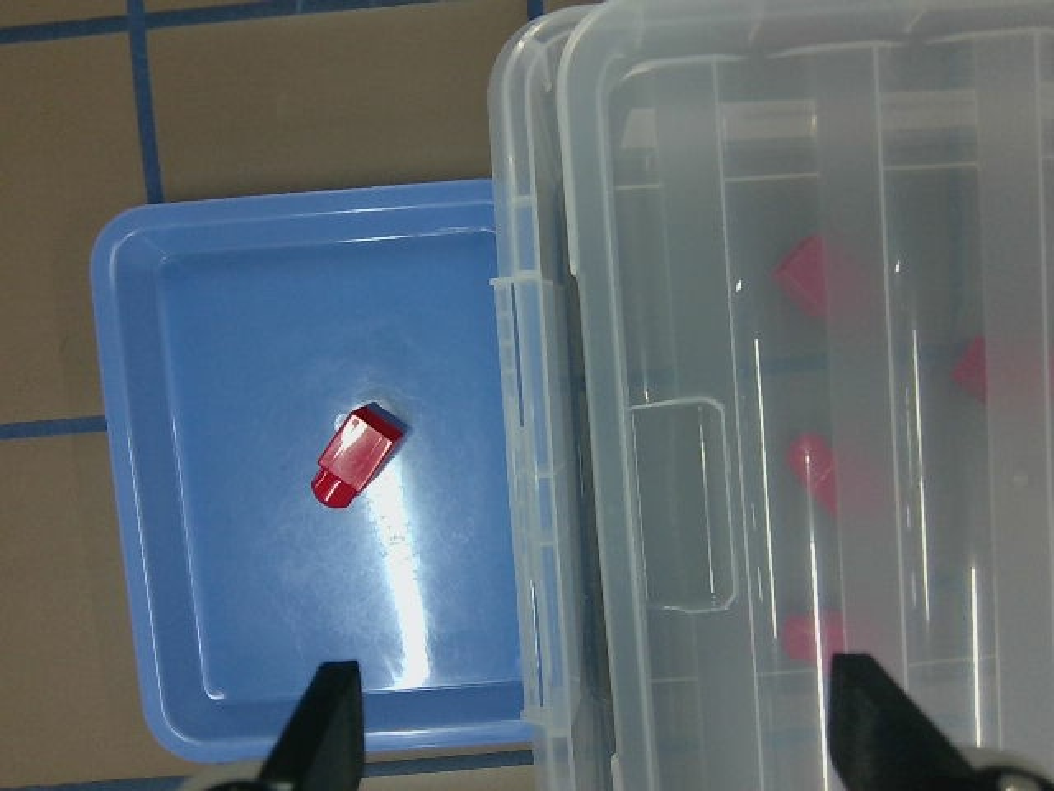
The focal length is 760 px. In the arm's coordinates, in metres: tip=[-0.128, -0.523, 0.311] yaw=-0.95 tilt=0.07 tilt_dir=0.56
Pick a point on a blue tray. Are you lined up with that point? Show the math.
Blue tray: pixel (257, 317)
Going straight down, the gripper lands at: (564, 527)
Gap right in the image ≈ -0.179 m
Gap up in the image ≈ 0.097 m
Image right, in the arm's axes = (cos(yaw), sin(yaw)) = (cos(-0.95), sin(-0.95)) = (0.582, -0.813)
Image up, in the arm's axes = (-sin(yaw), cos(yaw)) = (0.813, 0.582)
Move = gap right × image right + gap up × image up = -0.179 × (0.582, -0.813) + 0.097 × (0.813, 0.582) = (-0.025, 0.202) m
New position = tip + move = (-0.128, -0.523) + (-0.025, 0.202) = (-0.153, -0.321) m
Distance to move = √((-0.025)² + 0.202²) = 0.204 m
Lined up (within 0.02 m)? 0.204 ≥ 0.02, so no
